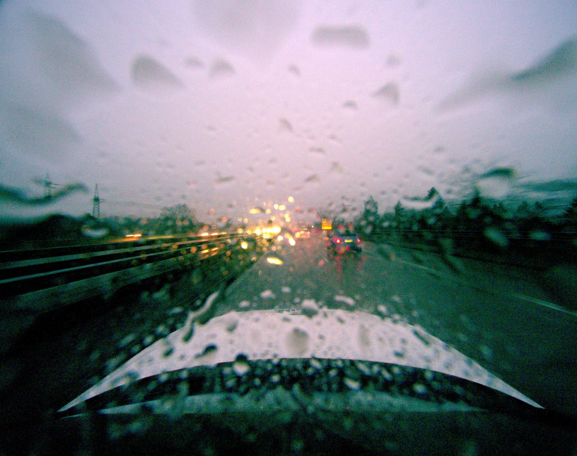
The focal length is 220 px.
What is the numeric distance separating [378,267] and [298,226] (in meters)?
15.5

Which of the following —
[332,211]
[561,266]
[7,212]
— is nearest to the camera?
[561,266]

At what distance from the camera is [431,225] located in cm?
2135

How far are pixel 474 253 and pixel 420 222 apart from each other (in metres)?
10.3

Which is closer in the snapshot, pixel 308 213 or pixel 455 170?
pixel 455 170

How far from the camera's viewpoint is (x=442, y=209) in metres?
21.0

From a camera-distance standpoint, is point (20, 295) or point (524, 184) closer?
point (20, 295)

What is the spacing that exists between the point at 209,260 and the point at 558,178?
23.2m

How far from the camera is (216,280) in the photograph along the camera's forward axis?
6.12 metres

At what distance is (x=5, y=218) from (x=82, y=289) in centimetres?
4076

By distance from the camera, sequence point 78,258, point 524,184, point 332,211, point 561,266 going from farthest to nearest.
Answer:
point 332,211 > point 524,184 > point 561,266 > point 78,258

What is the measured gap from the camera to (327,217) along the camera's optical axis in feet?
232

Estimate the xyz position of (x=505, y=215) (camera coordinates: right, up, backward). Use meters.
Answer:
(18.12, 0.93, -18.33)

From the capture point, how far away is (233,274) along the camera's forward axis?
7001 millimetres

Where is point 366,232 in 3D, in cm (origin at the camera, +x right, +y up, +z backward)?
(401, -31, -1175)

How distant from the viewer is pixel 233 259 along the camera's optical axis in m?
9.65

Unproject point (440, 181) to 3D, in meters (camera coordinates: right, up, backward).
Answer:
(14.04, 4.28, -20.51)

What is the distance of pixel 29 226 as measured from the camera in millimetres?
29465

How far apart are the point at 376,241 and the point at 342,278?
2.67 metres

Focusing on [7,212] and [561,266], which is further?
[7,212]

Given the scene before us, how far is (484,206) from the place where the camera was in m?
18.1

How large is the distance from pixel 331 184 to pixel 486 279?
214ft

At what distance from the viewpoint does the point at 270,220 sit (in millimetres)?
34949
